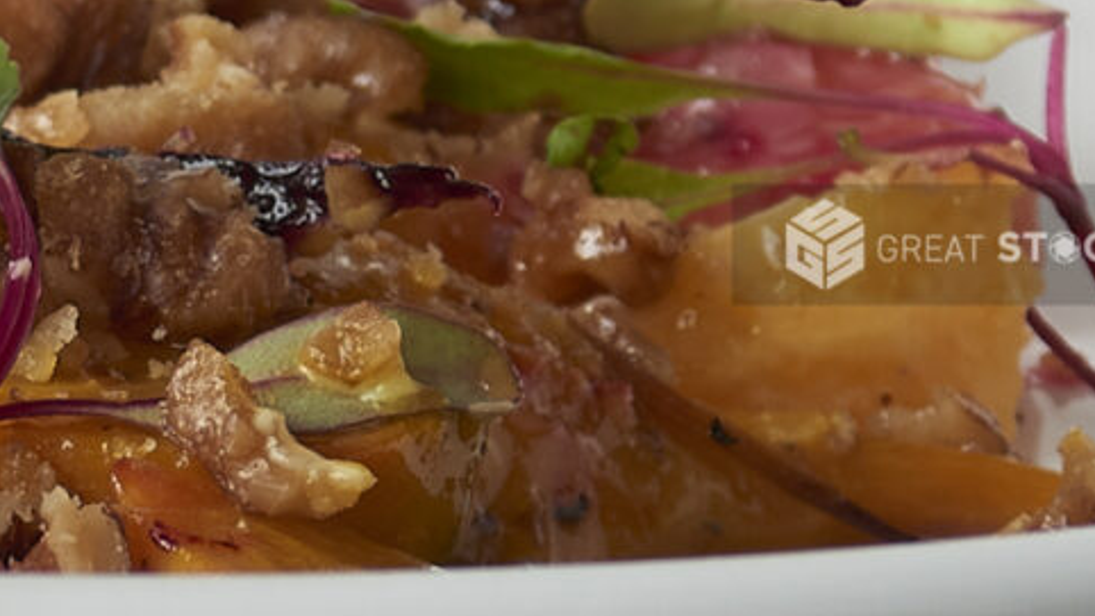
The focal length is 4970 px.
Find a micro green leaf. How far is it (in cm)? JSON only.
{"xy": [882, 17], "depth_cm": 32.0}
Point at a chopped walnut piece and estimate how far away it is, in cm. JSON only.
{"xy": [196, 107], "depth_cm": 28.3}
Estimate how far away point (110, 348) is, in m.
0.256
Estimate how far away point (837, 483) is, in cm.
27.2
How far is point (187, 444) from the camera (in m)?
0.245
